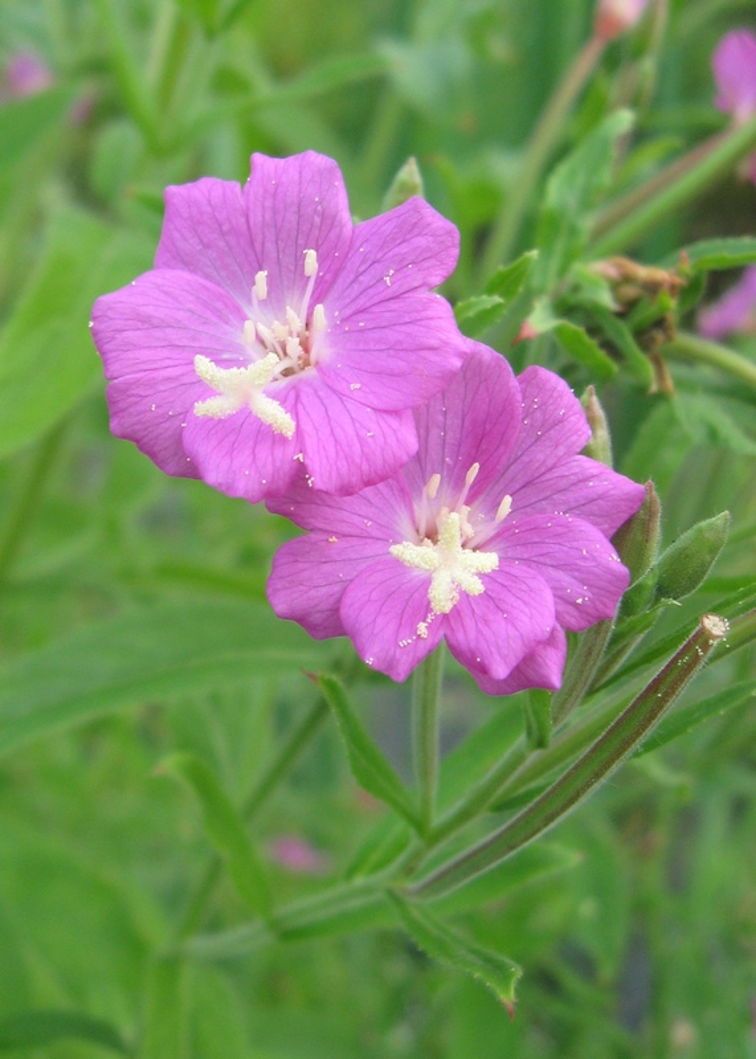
At what distance from the camera does the pink flower seen at (x=466, y=536) appear? Answer: 12.2 centimeters
So how far away from us is pixel (x=348, y=602) in this picture? Answer: 11.2 centimeters
I want to know how far pixel (x=184, y=395) is from the camera. Answer: 11.7 centimeters
